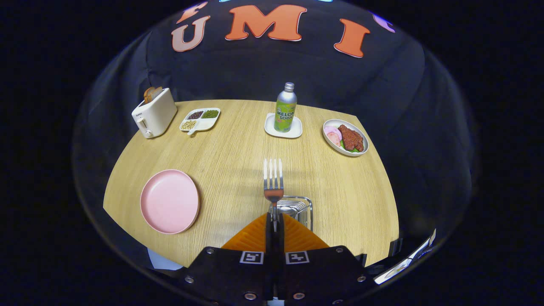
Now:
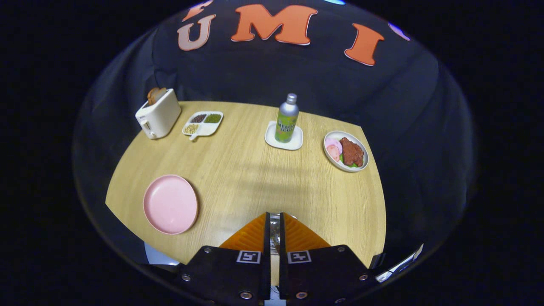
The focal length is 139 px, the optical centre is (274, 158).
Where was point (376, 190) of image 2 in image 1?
[381, 174]
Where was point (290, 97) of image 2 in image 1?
[288, 85]
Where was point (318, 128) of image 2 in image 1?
[316, 118]
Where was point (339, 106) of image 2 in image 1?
[333, 98]
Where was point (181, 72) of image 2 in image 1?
[175, 74]
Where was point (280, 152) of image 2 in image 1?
[281, 141]
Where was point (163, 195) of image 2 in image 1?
[162, 191]
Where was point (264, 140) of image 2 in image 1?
[264, 131]
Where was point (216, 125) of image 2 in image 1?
[213, 119]
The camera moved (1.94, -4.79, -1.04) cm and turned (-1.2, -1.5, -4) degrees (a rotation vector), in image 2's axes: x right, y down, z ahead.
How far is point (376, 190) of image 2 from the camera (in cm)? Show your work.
Same point in image 1: (381, 174)
Lens distortion: too large to triangulate
Depth: about 39.7 cm
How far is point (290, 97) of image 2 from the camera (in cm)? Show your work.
Same point in image 1: (288, 85)
Lens distortion: too large to triangulate
Depth: about 35.1 cm
